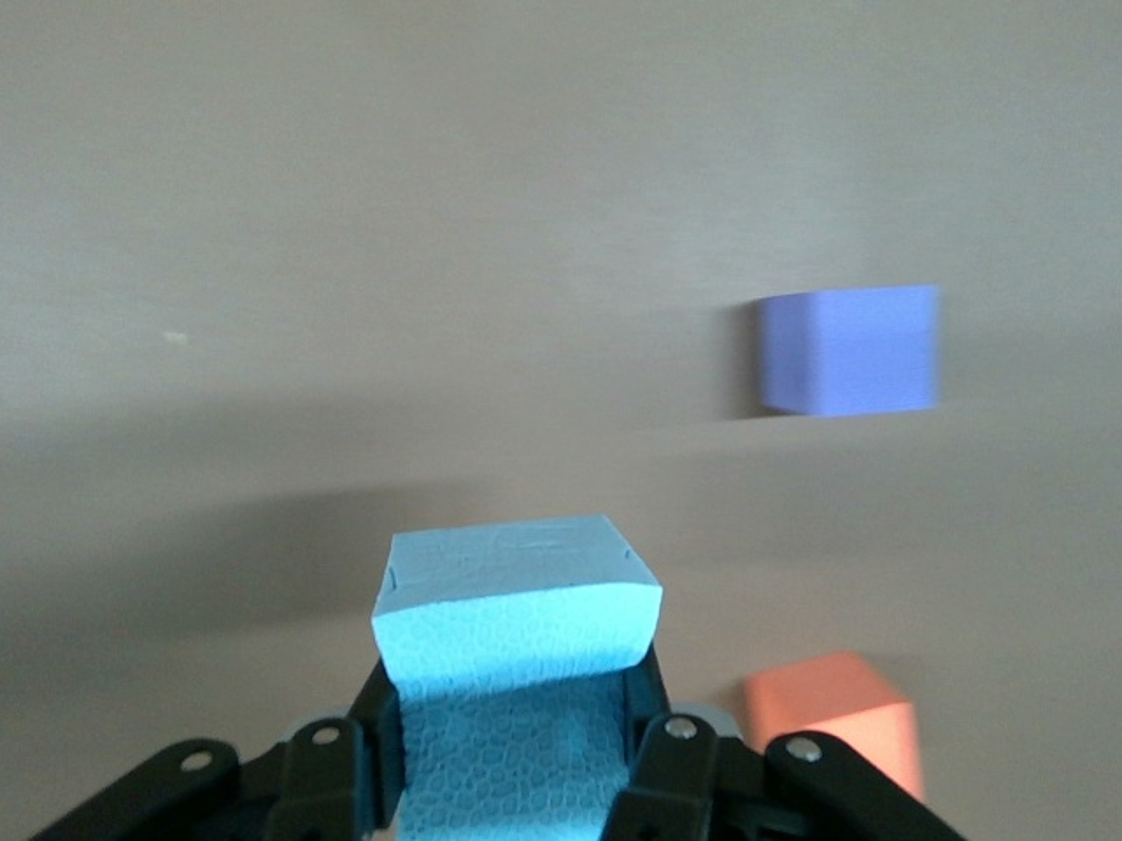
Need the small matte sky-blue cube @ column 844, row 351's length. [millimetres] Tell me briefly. Approximately 81 millimeters.
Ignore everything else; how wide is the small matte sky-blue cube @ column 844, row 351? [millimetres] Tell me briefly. About 57 millimeters.
